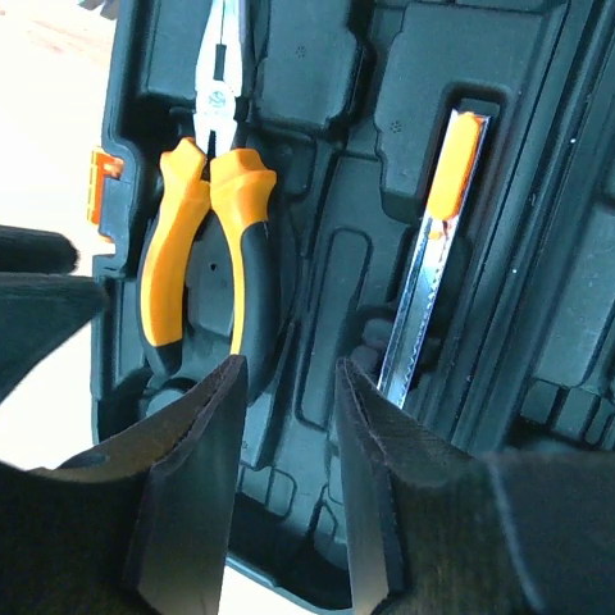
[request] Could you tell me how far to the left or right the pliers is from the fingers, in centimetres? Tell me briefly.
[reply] 1.7 cm to the left.
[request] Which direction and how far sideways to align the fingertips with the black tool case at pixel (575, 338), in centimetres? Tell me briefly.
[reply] That's 7.9 cm to the right.
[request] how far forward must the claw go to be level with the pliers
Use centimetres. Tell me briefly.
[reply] It's 5.2 cm.
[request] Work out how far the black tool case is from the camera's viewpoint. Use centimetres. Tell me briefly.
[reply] Depth: 13.7 cm.
